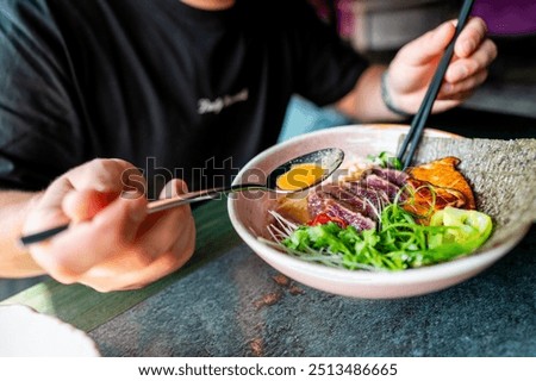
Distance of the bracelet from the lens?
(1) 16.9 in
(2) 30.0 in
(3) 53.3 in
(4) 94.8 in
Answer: 2
